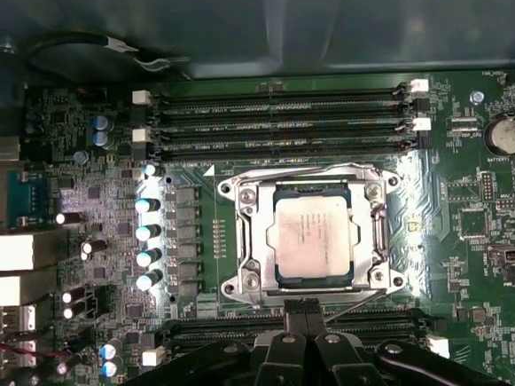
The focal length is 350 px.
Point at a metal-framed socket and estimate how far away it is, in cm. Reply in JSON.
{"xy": [244, 217], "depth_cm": 19.2}
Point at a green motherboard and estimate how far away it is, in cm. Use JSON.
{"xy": [496, 217], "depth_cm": 19.9}
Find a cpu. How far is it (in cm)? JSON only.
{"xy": [312, 238], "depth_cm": 18.9}
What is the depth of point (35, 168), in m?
0.20
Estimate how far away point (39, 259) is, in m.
0.17
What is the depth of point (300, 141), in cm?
19.9
